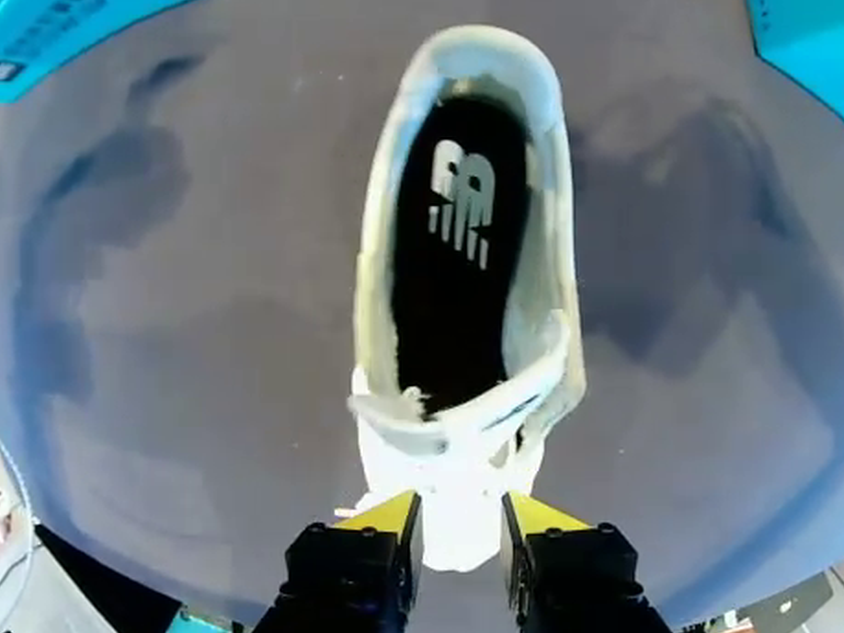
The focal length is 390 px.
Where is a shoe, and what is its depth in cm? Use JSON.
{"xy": [456, 122], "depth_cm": 15.7}
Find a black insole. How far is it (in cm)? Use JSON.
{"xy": [460, 232], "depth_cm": 17.6}
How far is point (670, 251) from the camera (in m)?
0.22
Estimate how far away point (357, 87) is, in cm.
18.2
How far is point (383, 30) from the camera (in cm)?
16.9
